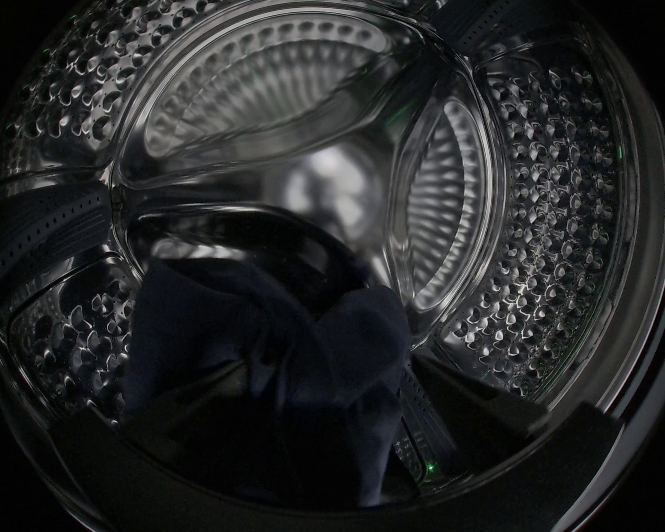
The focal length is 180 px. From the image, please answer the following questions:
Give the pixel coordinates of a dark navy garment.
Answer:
(276, 359)

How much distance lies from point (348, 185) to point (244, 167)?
90 millimetres

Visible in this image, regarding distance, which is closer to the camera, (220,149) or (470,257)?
(220,149)

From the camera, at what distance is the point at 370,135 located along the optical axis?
0.422 feet

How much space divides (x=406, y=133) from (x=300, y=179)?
10.5 centimetres

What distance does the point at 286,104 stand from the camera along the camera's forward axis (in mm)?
115

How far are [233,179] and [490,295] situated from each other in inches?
12.82

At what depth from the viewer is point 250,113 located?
0.115 metres

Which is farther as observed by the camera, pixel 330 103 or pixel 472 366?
pixel 472 366

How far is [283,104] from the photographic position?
0.378ft

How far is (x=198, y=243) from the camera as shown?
5.97 inches

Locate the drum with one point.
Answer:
(555, 207)

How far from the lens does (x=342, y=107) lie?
0.385ft

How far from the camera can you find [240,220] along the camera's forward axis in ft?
0.471

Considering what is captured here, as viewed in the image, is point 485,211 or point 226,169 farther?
point 485,211

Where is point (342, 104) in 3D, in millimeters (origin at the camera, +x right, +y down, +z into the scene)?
(8, -132, 117)

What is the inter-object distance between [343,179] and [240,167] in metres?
0.087

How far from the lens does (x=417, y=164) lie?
14.6cm

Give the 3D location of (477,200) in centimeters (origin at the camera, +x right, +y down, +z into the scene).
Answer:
(21.6, -9.6, 21.3)
